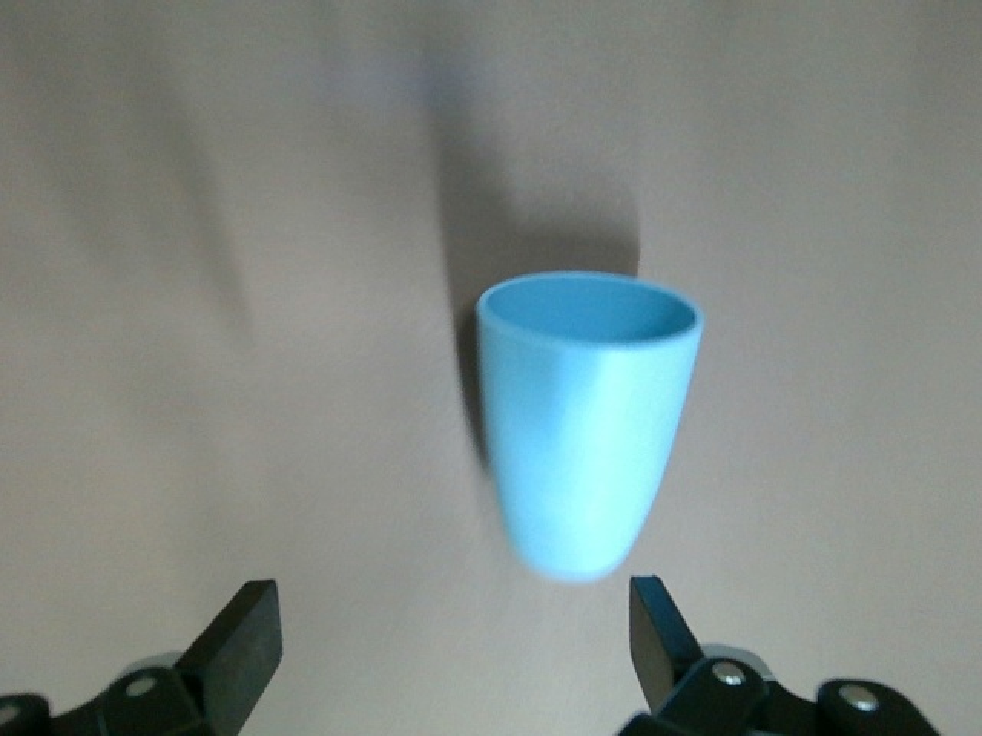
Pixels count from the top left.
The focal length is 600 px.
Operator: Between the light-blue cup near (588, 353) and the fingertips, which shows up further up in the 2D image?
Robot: the light-blue cup near (588, 353)
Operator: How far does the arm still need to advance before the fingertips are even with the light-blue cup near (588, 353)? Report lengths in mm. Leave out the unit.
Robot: 25
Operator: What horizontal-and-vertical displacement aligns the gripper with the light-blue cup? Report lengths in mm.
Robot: 40 to the right / 62 up
